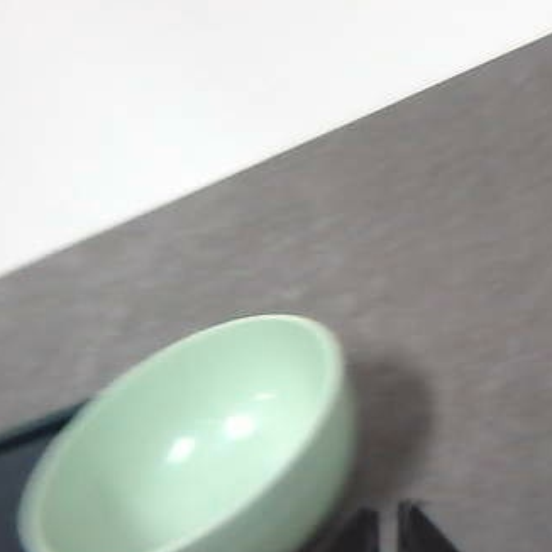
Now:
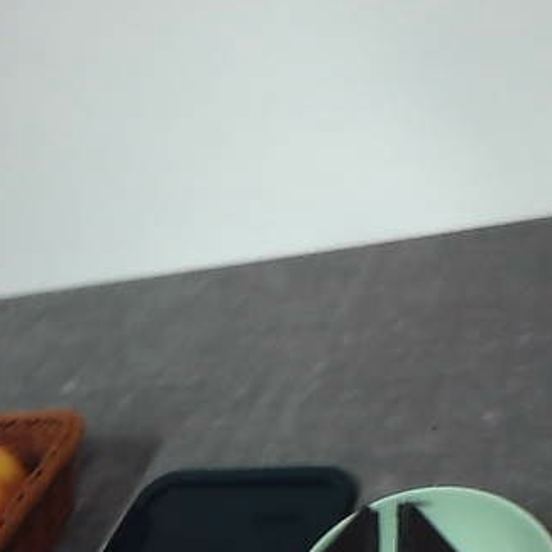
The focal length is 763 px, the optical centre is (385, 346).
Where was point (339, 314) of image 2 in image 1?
[137, 266]
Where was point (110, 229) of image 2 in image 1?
out of view
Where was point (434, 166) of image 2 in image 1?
[207, 101]
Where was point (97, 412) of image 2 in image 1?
out of view
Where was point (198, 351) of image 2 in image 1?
out of view
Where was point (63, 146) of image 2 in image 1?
out of view
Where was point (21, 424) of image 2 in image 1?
out of view
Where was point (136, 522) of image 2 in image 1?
out of view
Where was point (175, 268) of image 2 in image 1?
out of view
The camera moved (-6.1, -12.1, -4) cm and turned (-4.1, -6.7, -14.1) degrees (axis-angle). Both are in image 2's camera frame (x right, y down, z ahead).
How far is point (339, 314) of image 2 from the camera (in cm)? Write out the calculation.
In image 1: (137, 266)
Lens distortion: small
Without the rotation = (137, 266) rotated by (4.1, 6.7, 14.1) degrees = (262, 167)
Shift in y = 167 − 314 = -147 px
Pixels from centre = 167 − 346 = -179 px
Depth = (focal length × move down − pixels from centre × move ahead) / shift = (763 × (-12.1) − (-179) × (-4)) / (-147) = (-9232.3 − 716) / (-147) = -9948.3 / (-147) = 67.7 cm
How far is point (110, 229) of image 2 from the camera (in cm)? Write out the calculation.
In image 1: out of view, so can't triangulate
Estimated depth ≈ 84.1 cm
